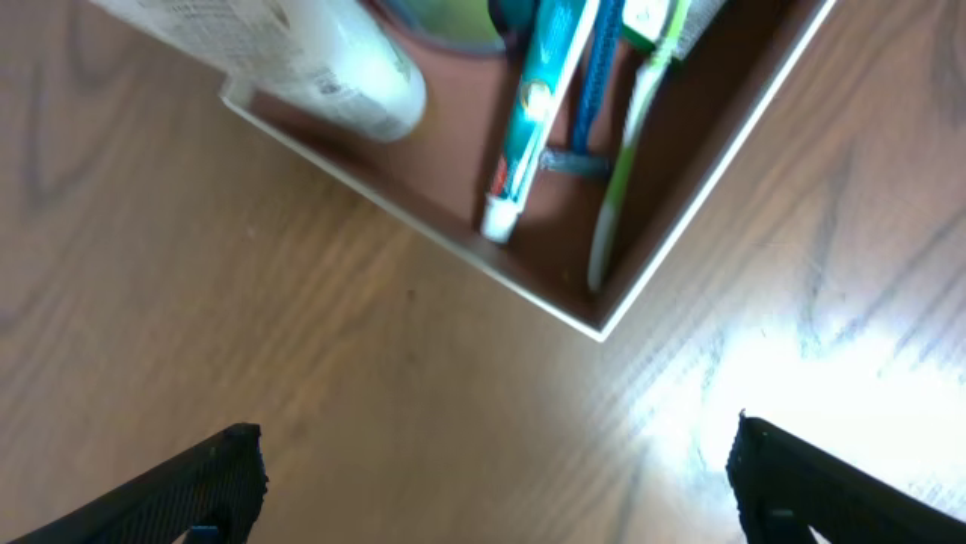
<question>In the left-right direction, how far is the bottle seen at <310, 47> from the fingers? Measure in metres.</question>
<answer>left: 0.054</answer>
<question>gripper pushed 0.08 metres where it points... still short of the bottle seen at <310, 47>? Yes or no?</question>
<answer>Yes.</answer>
